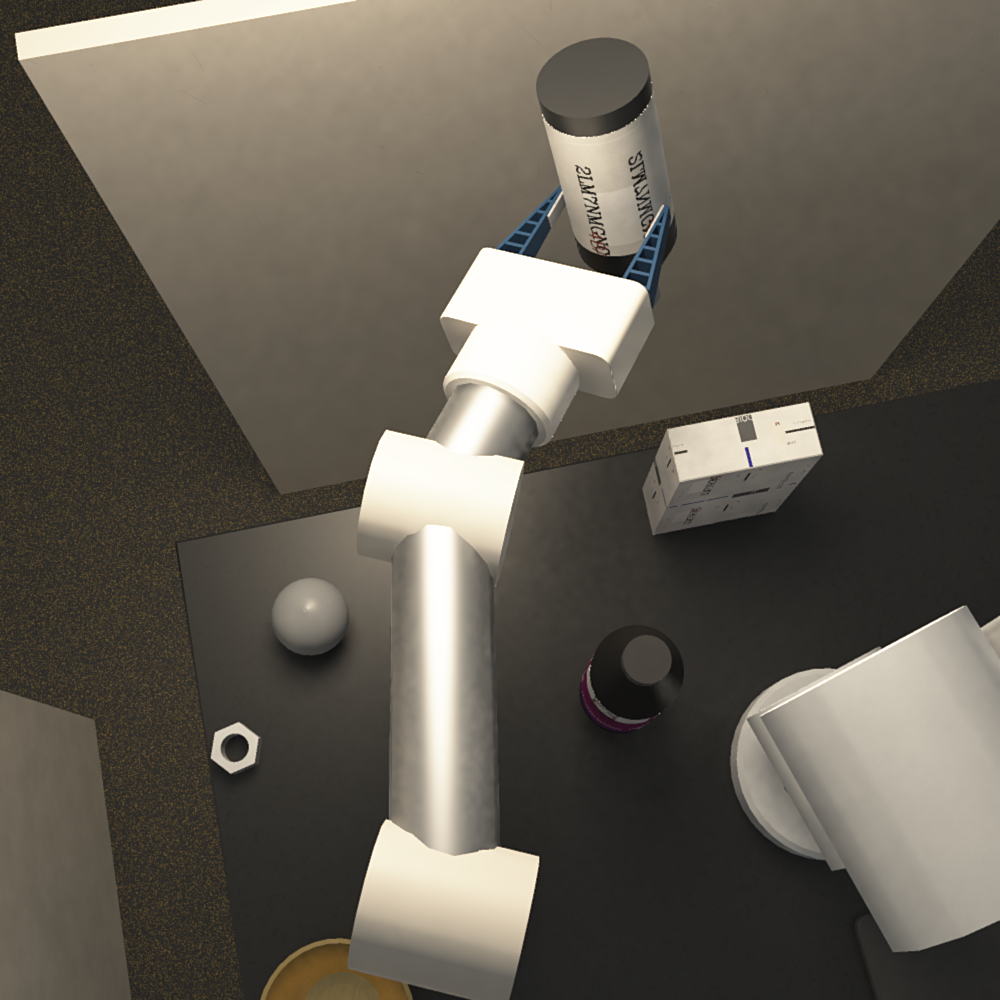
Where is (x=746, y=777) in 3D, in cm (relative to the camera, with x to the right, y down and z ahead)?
(17.5, 19.8, 97.0)

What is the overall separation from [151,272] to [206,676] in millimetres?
405

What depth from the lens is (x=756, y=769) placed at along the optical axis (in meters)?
0.972

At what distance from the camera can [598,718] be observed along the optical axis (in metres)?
0.973

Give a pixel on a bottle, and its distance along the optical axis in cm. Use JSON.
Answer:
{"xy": [631, 678], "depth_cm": 84.0}

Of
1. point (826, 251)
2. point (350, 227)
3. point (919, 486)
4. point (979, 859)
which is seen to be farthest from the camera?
point (826, 251)

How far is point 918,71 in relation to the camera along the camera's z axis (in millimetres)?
1158

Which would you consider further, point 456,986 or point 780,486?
point 780,486

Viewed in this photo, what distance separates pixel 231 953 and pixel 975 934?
1159 mm

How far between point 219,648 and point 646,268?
1.425ft

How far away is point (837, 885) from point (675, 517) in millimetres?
290

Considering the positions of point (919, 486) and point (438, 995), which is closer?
point (438, 995)

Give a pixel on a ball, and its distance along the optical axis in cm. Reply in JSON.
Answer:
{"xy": [310, 616], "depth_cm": 97.6}

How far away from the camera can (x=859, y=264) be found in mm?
1573

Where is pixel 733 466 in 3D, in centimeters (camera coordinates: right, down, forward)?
(15.4, -2.2, 89.9)

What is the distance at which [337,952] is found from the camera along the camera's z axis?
3.127ft

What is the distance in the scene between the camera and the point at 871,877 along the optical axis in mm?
567

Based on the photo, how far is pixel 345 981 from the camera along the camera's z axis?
964 millimetres

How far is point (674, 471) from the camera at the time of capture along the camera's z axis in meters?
0.908
